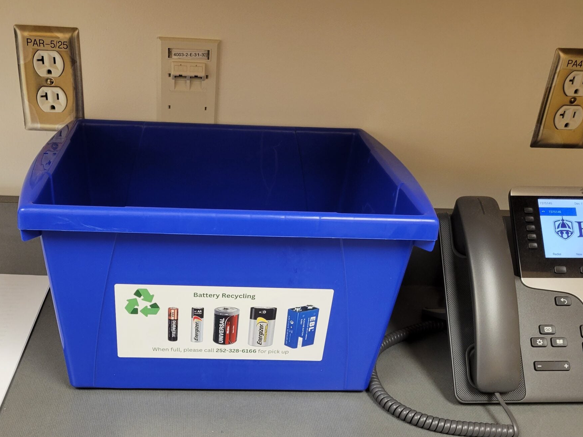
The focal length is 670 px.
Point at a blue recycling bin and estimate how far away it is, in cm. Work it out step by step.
Position in the image: (220, 253)
Opposite edges: (21, 233), (432, 246)
Size in pixels = √((432 − 21)² + (246 − 233)²) = 411 px
Physical size ≈ 36.7 cm
Depth = focal length × physical size ÷ size in pixels = 670 × 36.7 ÷ 411 = 59.8 cm
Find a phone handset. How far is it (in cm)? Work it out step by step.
Position in the image: (487, 320)
Opposite edges: (458, 435), (489, 198)
Size in pixels = √((489 − 458)² + (435 − 198)²) = 239 px
Physical size ≈ 21.9 cm
Depth = focal length × physical size ÷ size in pixels = 670 × 21.9 ÷ 239 = 61.4 cm
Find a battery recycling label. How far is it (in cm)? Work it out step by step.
Position in the image: (222, 323)
Opposite edges: (117, 319), (326, 324)
Size in pixels = √((326 − 117)² + (324 − 319)²) = 209 px
Physical size ≈ 18.5 cm
Depth = focal length × physical size ÷ size in pixels = 670 × 18.5 ÷ 209 = 59.3 cm
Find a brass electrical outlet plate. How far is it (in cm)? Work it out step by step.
Position in the image: (47, 78)
Opposite edges: (43, 25), (54, 129)
Size in pixels = √((54 − 43)² + (129 − 25)²) = 105 px
Physical size ≈ 11.5 cm
Depth = focal length × physical size ÷ size in pixels = 670 × 11.5 ÷ 105 = 73.4 cm
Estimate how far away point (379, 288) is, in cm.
58.2
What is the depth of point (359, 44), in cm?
73.5
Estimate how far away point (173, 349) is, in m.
0.609
